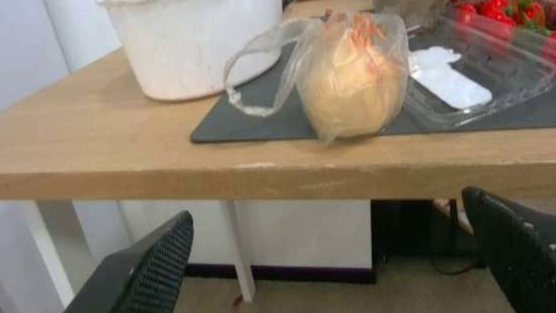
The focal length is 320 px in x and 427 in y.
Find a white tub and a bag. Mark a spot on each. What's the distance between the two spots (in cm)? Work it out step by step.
White tub: at (181, 23), depth ≈ 32.6 cm
Bag: at (346, 66), depth ≈ 22.6 cm
Difference across the image ≈ 16.3 cm
Depth difference = 32.6 - 22.6 = 10.0 cm
Total distance = sqrt(difference across the image^2 + depth difference^2) = sqrt(16.3^2 + 10.0^2) = 19.1 cm
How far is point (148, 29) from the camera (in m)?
0.333
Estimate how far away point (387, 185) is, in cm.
22.6
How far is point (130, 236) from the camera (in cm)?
122.0
